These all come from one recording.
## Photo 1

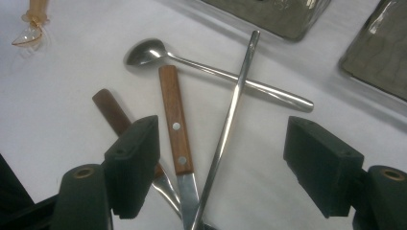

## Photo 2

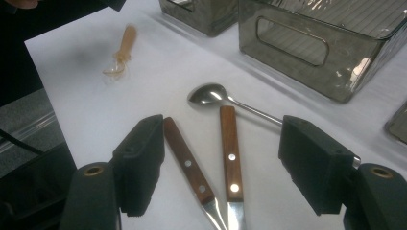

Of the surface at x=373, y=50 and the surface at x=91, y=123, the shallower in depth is the surface at x=373, y=50.
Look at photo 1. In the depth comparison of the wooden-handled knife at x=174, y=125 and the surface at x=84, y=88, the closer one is the wooden-handled knife at x=174, y=125.
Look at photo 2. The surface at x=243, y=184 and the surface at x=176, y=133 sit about 7.9 cm from each other.
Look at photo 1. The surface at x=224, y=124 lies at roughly 17.1 cm from the camera.
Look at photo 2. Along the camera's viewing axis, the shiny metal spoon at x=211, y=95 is 23.6 cm out.
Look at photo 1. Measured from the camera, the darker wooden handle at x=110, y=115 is 17.7 cm away.
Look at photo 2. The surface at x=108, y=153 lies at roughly 21.8 cm from the camera.
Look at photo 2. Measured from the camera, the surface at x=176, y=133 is 20.9 cm away.
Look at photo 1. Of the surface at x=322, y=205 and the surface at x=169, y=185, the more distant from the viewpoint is the surface at x=169, y=185.
